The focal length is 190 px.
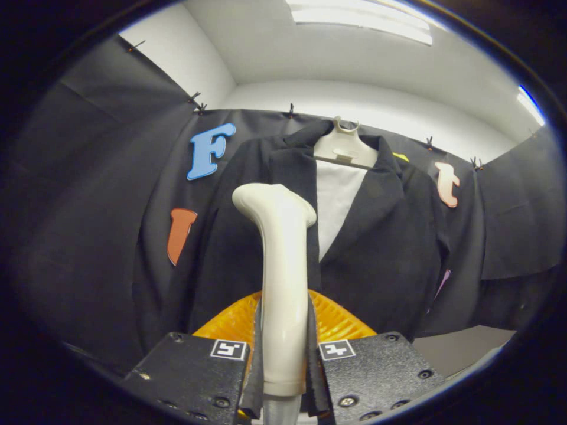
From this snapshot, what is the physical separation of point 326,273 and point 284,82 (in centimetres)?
197.9

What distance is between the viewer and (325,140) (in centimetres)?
33.5

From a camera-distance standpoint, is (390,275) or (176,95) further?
(176,95)

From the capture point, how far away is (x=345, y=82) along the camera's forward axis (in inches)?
49.23

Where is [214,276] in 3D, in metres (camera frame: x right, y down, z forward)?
(-0.091, 0.095, 0.224)

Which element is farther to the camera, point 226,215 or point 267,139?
point 267,139

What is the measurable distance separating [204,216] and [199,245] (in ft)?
0.167

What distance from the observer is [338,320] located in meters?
0.087

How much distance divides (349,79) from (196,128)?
1.469 metres

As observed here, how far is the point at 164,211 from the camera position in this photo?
754mm

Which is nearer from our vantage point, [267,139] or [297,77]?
[267,139]

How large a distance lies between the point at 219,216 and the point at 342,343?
0.789 ft

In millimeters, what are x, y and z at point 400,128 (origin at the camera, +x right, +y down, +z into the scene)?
(727, -610, 906)

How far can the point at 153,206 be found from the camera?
2.363 ft

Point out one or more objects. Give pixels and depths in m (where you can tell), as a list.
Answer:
- pale hanger (345, 147)
- cream garment steamer (282, 266)
- black jacket (377, 236): 0.231 m

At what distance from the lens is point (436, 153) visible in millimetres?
770

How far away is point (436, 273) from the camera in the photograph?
0.211 m

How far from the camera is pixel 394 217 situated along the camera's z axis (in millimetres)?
243
